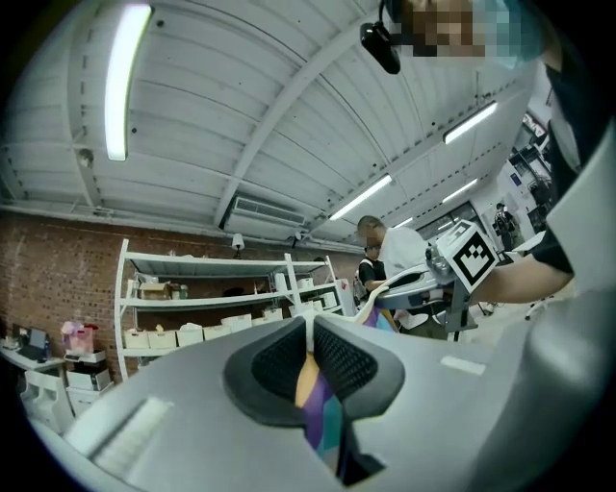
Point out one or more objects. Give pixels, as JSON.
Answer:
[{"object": "cloth", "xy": [318, 409]}]

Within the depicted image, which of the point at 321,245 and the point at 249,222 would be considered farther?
the point at 321,245

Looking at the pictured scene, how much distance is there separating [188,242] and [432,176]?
16.284 feet

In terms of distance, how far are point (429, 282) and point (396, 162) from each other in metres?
2.604

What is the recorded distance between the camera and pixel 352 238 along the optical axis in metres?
4.636

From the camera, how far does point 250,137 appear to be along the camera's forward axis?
1.256 m

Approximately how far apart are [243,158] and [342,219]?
2.706m

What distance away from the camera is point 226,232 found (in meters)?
2.178

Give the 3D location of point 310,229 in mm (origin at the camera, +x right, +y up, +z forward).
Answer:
(70, 397, 3244)

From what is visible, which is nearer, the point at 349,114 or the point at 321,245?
the point at 349,114

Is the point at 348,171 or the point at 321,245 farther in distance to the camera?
the point at 321,245

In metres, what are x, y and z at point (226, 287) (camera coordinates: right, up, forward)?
(-1.172, -0.600, 1.918)

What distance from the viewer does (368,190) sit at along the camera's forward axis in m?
2.036

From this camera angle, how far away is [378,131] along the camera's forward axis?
1.475 meters

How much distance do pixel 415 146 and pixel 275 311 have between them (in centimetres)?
324.7

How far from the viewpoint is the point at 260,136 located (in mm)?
1155

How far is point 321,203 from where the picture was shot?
2.697 m

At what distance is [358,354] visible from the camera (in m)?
0.064
